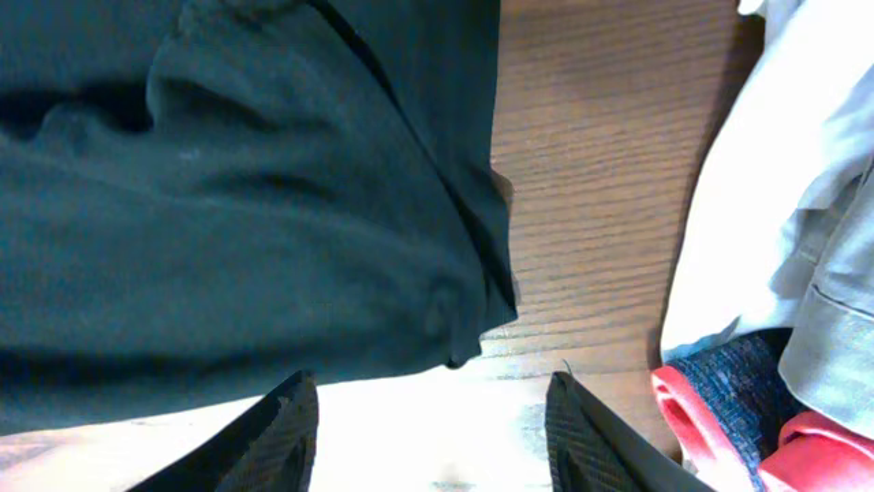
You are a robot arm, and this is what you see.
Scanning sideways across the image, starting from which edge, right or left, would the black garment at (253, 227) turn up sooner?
left
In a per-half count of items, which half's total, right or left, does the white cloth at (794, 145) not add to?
left
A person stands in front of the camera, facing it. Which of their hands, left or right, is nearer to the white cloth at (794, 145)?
left
